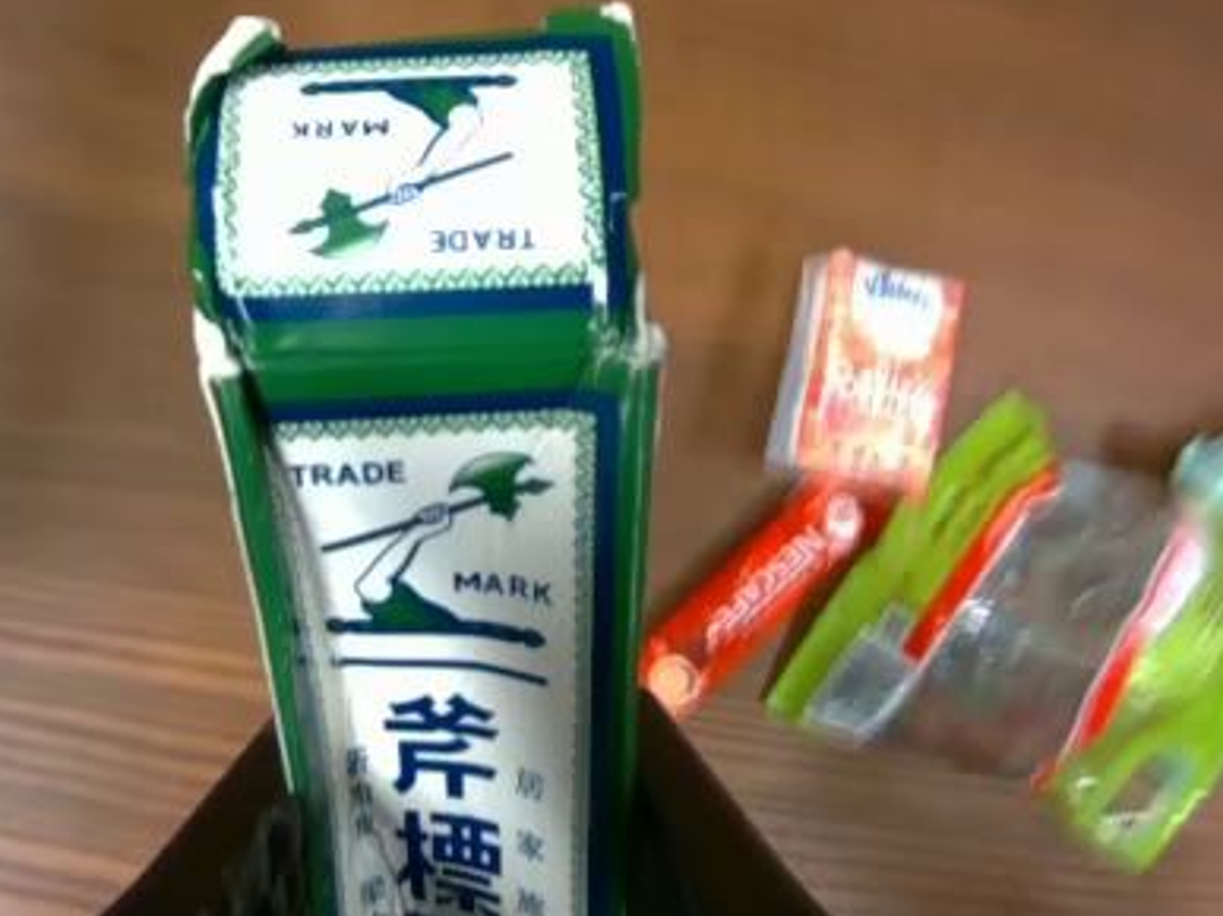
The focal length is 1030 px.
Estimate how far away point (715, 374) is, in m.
0.37
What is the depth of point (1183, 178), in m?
0.40
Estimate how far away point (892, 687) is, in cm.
35.8
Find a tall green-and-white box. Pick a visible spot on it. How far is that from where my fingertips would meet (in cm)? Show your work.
Where the fingertips would meet: pixel (469, 748), depth ≈ 9.5 cm
Tall green-and-white box: pixel (428, 446), depth ≈ 6.2 cm
Forward = object depth − fingertip depth = 6.2 − 9.5 = -3.3 cm
Right of the fingertips ≈ -0.2 cm
Down from the fingertips ≈ -3.0 cm
Total distance = √(forward² + right² + down²) = √((-3.3)² + (-0.2)² + (-3.0)²) = 4.5 cm
